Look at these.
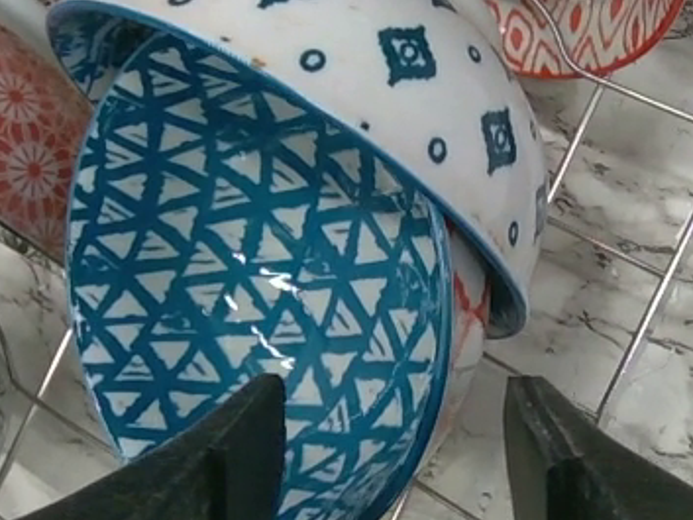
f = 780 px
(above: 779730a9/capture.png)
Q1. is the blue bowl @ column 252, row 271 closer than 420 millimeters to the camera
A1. yes

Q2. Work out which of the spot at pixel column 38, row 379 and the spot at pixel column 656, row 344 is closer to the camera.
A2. the spot at pixel column 656, row 344

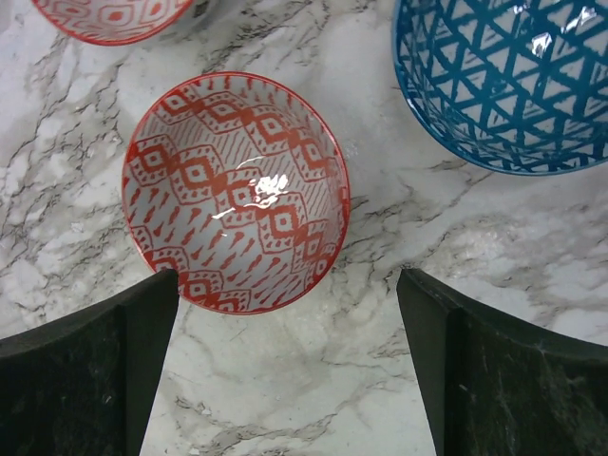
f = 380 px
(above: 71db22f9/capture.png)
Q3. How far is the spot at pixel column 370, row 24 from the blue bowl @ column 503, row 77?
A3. 76 millimeters

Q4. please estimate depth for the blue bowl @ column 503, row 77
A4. 187 millimeters

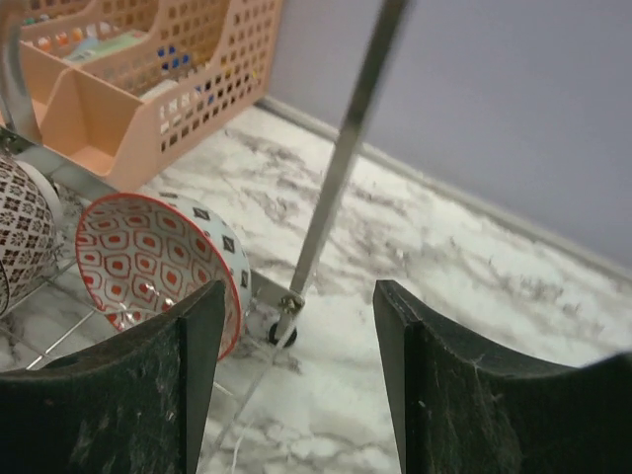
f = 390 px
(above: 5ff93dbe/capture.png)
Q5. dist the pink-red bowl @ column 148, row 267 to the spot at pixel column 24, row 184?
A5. 85 millimeters

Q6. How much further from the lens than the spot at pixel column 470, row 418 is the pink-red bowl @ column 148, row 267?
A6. 197 millimeters

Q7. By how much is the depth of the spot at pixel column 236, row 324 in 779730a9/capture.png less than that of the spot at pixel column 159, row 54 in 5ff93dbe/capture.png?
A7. 251 millimeters

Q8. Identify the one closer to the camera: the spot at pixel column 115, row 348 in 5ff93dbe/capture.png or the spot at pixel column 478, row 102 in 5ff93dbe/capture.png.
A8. the spot at pixel column 115, row 348 in 5ff93dbe/capture.png

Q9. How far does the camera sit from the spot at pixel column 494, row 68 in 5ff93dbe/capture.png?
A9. 457 millimeters

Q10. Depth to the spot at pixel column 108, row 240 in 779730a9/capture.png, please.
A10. 203 millimeters

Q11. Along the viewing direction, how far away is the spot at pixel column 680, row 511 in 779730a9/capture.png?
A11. 77 millimeters

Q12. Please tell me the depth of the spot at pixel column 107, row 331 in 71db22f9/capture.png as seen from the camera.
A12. 95 millimeters

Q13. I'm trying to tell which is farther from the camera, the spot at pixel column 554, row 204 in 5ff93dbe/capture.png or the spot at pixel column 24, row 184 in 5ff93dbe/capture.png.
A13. the spot at pixel column 554, row 204 in 5ff93dbe/capture.png

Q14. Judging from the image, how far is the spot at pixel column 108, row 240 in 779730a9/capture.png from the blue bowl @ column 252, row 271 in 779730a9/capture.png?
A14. 37 millimeters

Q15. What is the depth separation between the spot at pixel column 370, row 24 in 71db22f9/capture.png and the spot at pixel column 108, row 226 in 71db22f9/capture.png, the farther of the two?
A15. 59 millimeters

